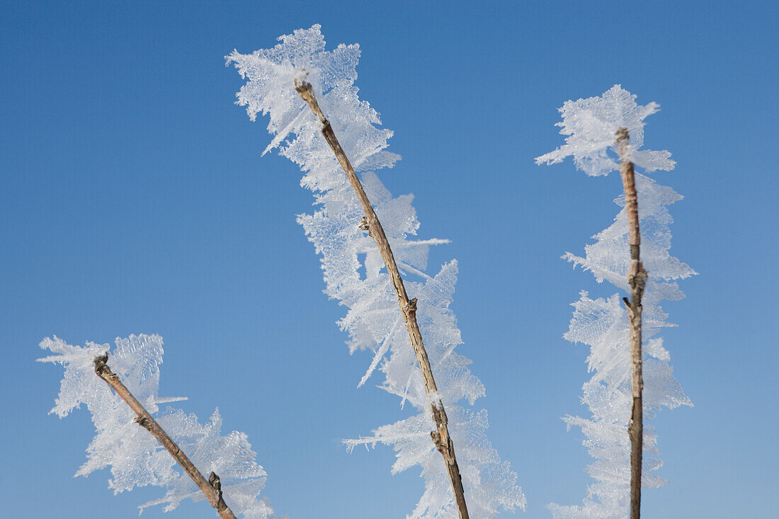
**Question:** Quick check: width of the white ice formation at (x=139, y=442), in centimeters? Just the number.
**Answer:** 3.5

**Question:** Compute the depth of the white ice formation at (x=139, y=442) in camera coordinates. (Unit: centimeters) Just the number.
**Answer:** 26.8

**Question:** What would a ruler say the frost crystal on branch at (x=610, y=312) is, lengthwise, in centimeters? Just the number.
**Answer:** 12.5

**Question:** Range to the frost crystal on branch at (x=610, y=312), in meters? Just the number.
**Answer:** 0.259

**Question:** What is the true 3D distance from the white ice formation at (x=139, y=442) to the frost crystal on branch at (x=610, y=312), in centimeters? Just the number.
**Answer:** 14.8

